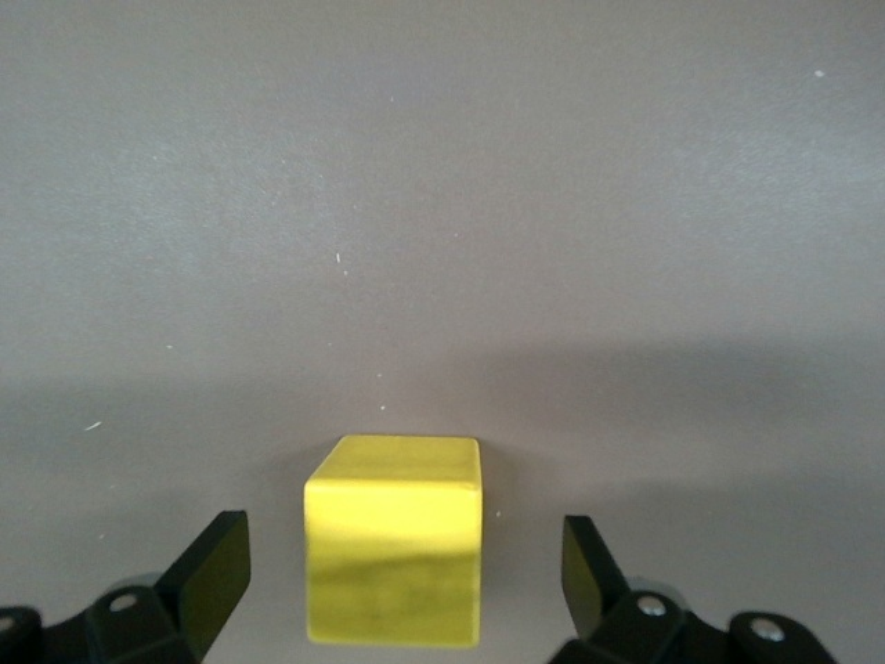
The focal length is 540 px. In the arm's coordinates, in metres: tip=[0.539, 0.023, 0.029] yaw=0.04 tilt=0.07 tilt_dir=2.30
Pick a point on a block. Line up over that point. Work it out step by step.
Block: pixel (396, 536)
Going straight down, the gripper lands at: (410, 529)
Gap right in the picture ≈ -0.002 m
Gap up in the picture ≈ 0.006 m
Picture right, in the arm's axes = (cos(yaw), sin(yaw)) = (cos(0.04), sin(0.04)) = (0.999, 0.040)
Picture up, in the arm's axes = (-sin(yaw), cos(yaw)) = (-0.040, 0.999)
Move = gap right × picture right + gap up × picture up = -0.002 × (0.999, 0.040) + 0.006 × (-0.040, 0.999) = (-0.002, 0.006) m
New position = tip + move = (0.539, 0.023) + (-0.002, 0.006) = (0.537, 0.029) m
Distance to move = √((-0.002)² + 0.006²) = 0.006 m
Lined up before the move (within 0.02 m)? 0.006 < 0.02, so yes
